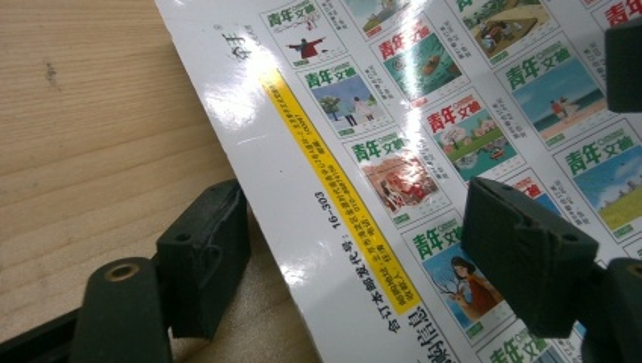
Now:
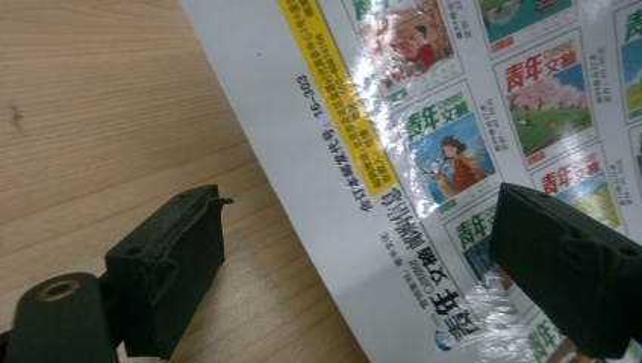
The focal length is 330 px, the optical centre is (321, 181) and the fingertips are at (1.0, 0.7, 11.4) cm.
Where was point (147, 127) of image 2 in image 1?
[171, 88]
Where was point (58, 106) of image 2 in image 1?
[88, 65]
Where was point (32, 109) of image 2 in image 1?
[65, 66]
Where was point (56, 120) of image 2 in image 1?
[87, 77]
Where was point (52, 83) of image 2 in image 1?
[83, 44]
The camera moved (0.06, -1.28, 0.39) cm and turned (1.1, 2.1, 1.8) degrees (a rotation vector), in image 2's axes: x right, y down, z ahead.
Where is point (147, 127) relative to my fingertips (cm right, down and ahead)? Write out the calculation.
In image 1: (171, 88)
Lens distortion: small
With the camera's turn undone = (171, 88) rotated by (-1.1, -2.1, -1.8) degrees = (154, 98)
Parallax in y = 98 - 127 = -29 px
Pixels from centre = 98 - 181 = -83 px
Depth = (focal length * move down - pixels from centre * move ahead) / parallax = (330 * (-1.28) - (-83) * 0.39) / (-29) = (-422.4 - (-32.37)) / (-29) = -390.03 / (-29) = 13.4 cm
Right of the camera = (x - centre x) * depth / focal length = (147 - 321) * 13.4 / 330 = -7.1 cm
Down from the camera = (y - centre y) * depth / focal length = (127 - 181) * 13.4 / 330 = -2.2 cm
From the fingertips = (right, down, depth) - fingertips = (-7.1, -2.2, 13.4) - (1.0, 0.7, 11.4) = (-8.1, -2.9, 2.0) cm
Would the fingertips close on that exact spot? no
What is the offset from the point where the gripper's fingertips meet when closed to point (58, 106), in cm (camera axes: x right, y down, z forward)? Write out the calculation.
In image 1: (88, 65)
Lens distortion: small
With the camera's turn undone = (88, 65) rotated by (-1.1, -2.1, -1.8) degrees = (67, 77)
Parallax in y = 77 - 106 = -29 px
Pixels from centre = 77 - 181 = -104 px
Depth = (focal length * move down - pixels from centre * move ahead) / parallax = (330 * (-1.28) - (-104) * 0.39) / (-29) = (-422.4 - (-40.56)) / (-29) = -381.84 / (-29) = 13.2 cm
Right of the camera: about -10.7 cm
Down from the camera: about -3.0 cm
From the fingertips = (right, down, depth) - fingertips = (-10.7, -3.0, 13.2) - (1.0, 0.7, 11.4) = (-11.7, -3.7, 1.8) cm
Would the fingertips close on that exact spot? no
